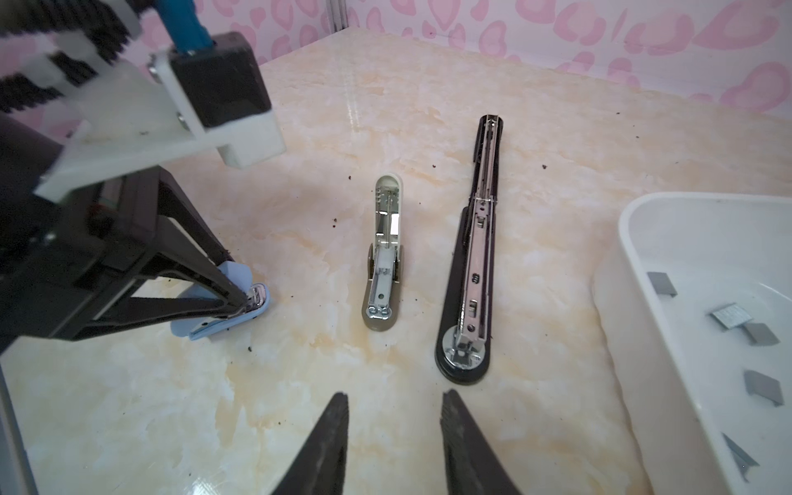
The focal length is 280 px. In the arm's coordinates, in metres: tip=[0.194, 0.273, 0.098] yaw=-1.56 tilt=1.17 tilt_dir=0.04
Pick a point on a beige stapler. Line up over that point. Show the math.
Beige stapler: at (384, 265)
Spot straight below the gripper: (403, 444)
Error right in the image ~ -0.010 m
Error up in the image ~ 0.109 m
Image right, in the arm's axes = (cos(yaw), sin(yaw)) = (cos(-1.56), sin(-1.56)) = (0.011, -1.000)
Image up, in the arm's axes = (-sin(yaw), cos(yaw)) = (1.000, 0.011)
Move = error right * image right + error up * image up = -0.010 * (0.011, -1.000) + 0.109 * (1.000, 0.011) = (0.109, 0.011) m
New position = tip + move = (0.194, 0.273) + (0.109, 0.011) = (0.303, 0.284) m
Length of the move = sqrt(0.109**2 + 0.011**2) = 0.110 m
Lined up before moving (within 0.02 m)? 0.110 >= 0.02, so no
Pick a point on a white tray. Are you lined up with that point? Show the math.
White tray: at (634, 215)
Spot straight below the gripper: (403, 444)
Error right in the image ~ 0.161 m
Error up in the image ~ 0.111 m
Image right, in the arm's axes = (cos(yaw), sin(yaw)) = (cos(-1.56), sin(-1.56)) = (0.011, -1.000)
Image up, in the arm's axes = (-sin(yaw), cos(yaw)) = (1.000, 0.011)
Move = error right * image right + error up * image up = 0.161 * (0.011, -1.000) + 0.111 * (1.000, 0.011) = (0.113, -0.160) m
New position = tip + move = (0.194, 0.273) + (0.113, -0.160) = (0.307, 0.113) m
Length of the move = sqrt(0.113**2 + (-0.160)**2) = 0.196 m
Lined up (within 0.02 m)? 0.196 >= 0.02, so no
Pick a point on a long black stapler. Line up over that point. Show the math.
Long black stapler: at (475, 257)
Spot straight below the gripper: (403, 444)
Error right in the image ~ 0.060 m
Error up in the image ~ 0.108 m
Image right, in the arm's axes = (cos(yaw), sin(yaw)) = (cos(-1.56), sin(-1.56)) = (0.011, -1.000)
Image up, in the arm's axes = (-sin(yaw), cos(yaw)) = (1.000, 0.011)
Move = error right * image right + error up * image up = 0.060 * (0.011, -1.000) + 0.108 * (1.000, 0.011) = (0.109, -0.059) m
New position = tip + move = (0.194, 0.273) + (0.109, -0.059) = (0.303, 0.214) m
Length of the move = sqrt(0.109**2 + (-0.059)**2) = 0.124 m
Lined up before moving (within 0.02 m)? 0.124 >= 0.02, so no
